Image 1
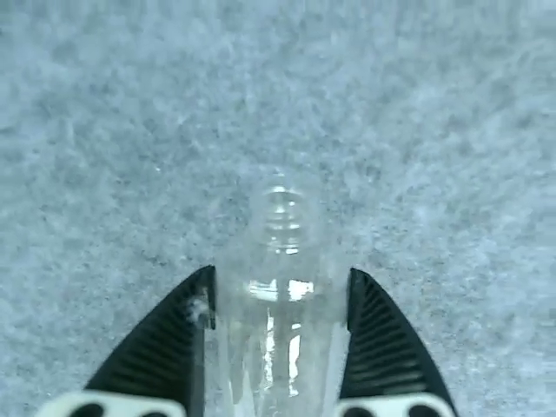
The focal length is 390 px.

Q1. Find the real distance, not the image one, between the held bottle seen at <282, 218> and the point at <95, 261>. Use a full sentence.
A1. The Euclidean distance from the held bottle seen at <282, 218> to the point at <95, 261> measures 3.0 inches.

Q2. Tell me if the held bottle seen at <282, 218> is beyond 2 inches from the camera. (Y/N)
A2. Y

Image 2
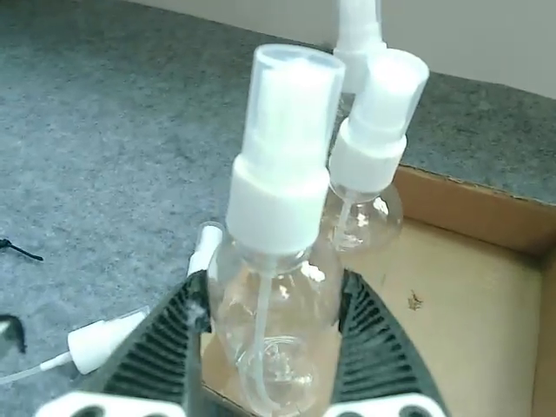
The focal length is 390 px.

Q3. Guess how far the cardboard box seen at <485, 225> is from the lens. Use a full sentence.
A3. Relative to the camera, the cardboard box seen at <485, 225> sits at a depth of 9.1 inches.

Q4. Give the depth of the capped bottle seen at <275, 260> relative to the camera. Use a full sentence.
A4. Seen from the camera, the capped bottle seen at <275, 260> lies at a depth of 3.6 inches.

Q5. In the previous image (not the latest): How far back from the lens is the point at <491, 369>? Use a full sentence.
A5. The camera is separated from the point at <491, 369> by 6.3 inches.

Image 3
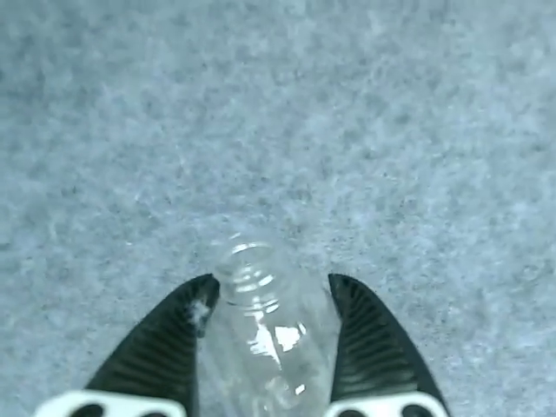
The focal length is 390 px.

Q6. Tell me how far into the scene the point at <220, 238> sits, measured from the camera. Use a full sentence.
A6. In camera coordinates, the point at <220, 238> has a depth of 5.7 inches.

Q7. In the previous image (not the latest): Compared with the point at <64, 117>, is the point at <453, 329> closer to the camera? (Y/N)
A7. Y

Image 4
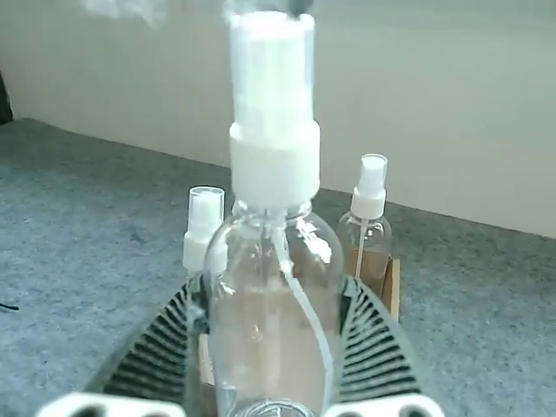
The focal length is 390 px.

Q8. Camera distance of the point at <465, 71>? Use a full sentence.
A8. In this image, the depth of the point at <465, 71> is roughly 15.5 inches.

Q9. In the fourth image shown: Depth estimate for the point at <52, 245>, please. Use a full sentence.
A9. The camera sees the point at <52, 245> at a depth of 15.4 inches.

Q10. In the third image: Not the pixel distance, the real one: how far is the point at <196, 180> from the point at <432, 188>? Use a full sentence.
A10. Taking depth into account, the point at <196, 180> and the point at <432, 188> are 3.3 inches apart.

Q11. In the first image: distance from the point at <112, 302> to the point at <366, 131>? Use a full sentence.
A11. A straight line from the point at <112, 302> to the point at <366, 131> would be 4.7 inches long.

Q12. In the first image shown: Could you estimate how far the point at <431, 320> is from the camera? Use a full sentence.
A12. The distance between the lens and the point at <431, 320> is 5.8 inches.

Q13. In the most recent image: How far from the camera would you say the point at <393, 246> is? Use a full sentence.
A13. From the lens, the point at <393, 246> is about 16.2 inches away.

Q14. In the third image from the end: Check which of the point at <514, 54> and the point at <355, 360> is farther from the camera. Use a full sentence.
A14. Of the point at <514, 54> and the point at <355, 360>, the more remote from the camera is the point at <514, 54>.

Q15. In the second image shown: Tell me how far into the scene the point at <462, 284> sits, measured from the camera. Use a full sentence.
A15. The range from the camera to the point at <462, 284> is 8.9 inches.

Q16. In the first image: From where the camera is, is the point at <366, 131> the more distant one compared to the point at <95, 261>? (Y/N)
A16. N

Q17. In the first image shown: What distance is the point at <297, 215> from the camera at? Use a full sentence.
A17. The distance between the lens and the point at <297, 215> is 5.0 inches.

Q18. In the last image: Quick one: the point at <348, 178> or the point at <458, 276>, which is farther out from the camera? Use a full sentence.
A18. Of the point at <458, 276> and the point at <348, 178>, the camera is farther from the point at <348, 178>.

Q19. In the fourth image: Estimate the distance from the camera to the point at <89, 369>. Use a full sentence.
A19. The image puts the point at <89, 369> at a depth of 10.8 inches.

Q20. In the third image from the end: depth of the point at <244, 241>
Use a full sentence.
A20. The point at <244, 241> appears at a camera distance of 3.4 inches.

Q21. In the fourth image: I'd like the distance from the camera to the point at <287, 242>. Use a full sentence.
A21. The distance between the lens and the point at <287, 242> is 4.0 inches.

